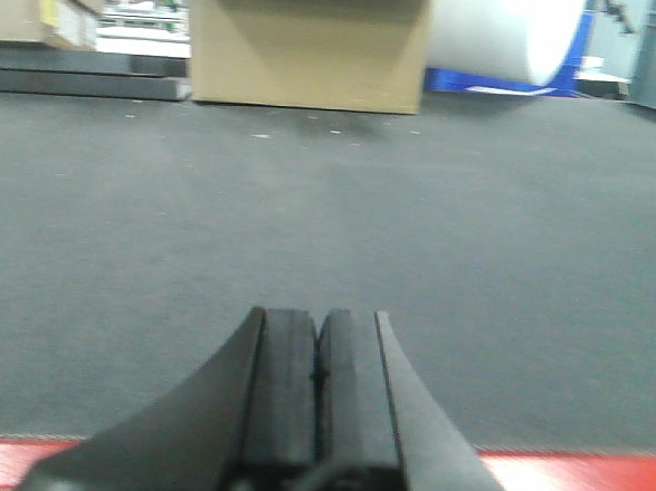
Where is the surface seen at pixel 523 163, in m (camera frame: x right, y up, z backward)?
(0.286, 0.121, -0.823)

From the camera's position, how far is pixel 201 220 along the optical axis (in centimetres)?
52.2

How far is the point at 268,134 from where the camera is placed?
2.822ft

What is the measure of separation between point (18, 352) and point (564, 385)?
325 mm

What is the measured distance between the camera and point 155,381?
1.013 ft

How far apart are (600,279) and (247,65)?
0.741 metres

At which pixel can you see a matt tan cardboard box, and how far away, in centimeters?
(310, 47), 102.0 centimeters

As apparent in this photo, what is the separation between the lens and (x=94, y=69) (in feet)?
3.277

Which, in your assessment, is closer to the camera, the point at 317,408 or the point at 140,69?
the point at 317,408

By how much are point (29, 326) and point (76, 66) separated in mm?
799

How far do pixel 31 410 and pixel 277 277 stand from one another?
198mm

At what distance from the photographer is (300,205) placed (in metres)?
0.582

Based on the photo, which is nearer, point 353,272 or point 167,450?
point 167,450

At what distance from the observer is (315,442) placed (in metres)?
0.079

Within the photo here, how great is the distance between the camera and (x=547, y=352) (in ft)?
1.238

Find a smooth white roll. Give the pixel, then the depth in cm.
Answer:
(510,31), 117.0 cm

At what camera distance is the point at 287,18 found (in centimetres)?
98.9

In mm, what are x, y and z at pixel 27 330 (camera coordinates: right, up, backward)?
(-186, -53, -339)

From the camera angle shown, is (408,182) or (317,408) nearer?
(317,408)
